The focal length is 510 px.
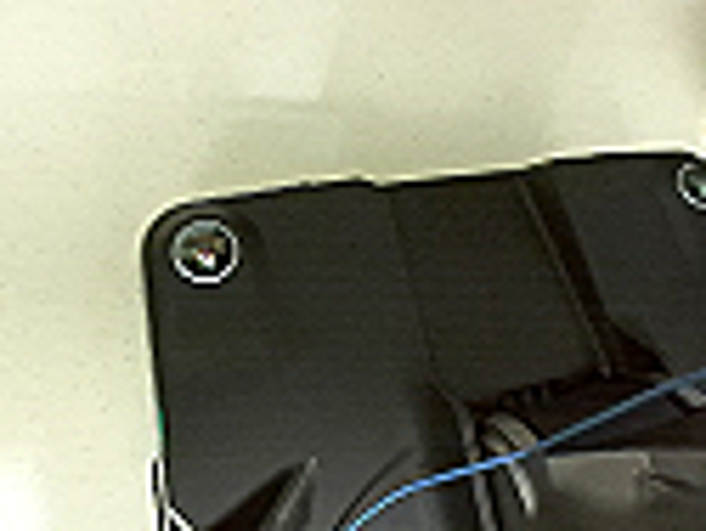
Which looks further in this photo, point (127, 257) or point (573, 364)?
point (127, 257)

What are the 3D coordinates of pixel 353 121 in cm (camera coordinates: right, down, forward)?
(0.1, -23.3, 83.1)

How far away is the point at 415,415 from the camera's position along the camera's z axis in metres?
0.414

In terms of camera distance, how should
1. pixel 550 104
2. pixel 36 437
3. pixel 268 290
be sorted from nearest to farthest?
pixel 268 290 → pixel 36 437 → pixel 550 104

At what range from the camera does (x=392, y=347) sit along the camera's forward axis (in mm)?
436

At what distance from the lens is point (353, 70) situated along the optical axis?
33.58 inches

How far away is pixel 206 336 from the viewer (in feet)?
1.393

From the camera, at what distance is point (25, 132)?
0.728m

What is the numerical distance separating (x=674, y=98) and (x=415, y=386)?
3.012 ft

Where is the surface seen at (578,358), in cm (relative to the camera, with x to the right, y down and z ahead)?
(22.3, 9.2, 49.0)

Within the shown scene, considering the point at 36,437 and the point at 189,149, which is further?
the point at 189,149

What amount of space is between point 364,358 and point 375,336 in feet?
0.071

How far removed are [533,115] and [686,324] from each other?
0.524 m

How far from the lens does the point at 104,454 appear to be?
648mm

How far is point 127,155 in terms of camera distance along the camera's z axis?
74.3 centimetres

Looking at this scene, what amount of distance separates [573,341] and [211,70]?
0.649 m

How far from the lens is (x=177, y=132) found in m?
0.766

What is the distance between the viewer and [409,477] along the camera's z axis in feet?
1.301

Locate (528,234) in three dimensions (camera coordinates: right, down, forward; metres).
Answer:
(0.190, -0.034, 0.544)

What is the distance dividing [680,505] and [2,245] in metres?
0.767

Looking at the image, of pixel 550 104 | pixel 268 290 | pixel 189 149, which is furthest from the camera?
pixel 550 104

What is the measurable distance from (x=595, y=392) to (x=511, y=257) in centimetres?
16.3
